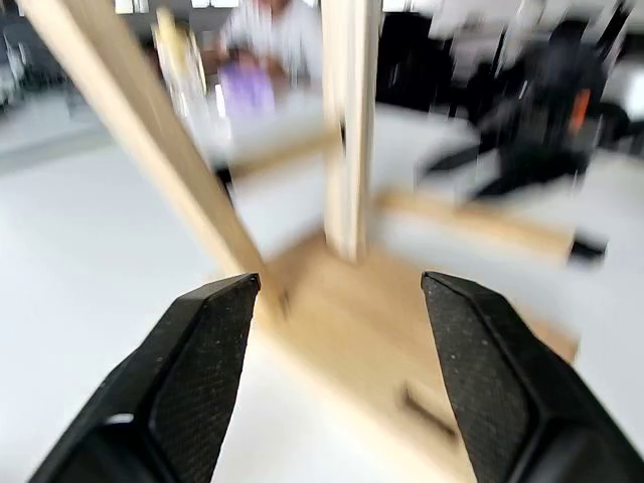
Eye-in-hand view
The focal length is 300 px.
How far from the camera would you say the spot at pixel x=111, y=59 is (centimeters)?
11.2 cm, roughly.
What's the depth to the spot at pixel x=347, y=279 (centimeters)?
The camera is 27.2 cm from the spot at pixel x=347, y=279.
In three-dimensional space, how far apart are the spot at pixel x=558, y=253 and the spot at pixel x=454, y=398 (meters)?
0.335 m
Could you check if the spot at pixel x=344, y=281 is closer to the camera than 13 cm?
no
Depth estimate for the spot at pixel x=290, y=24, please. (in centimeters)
96.4 cm from the camera.
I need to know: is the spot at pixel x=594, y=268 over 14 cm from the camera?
yes
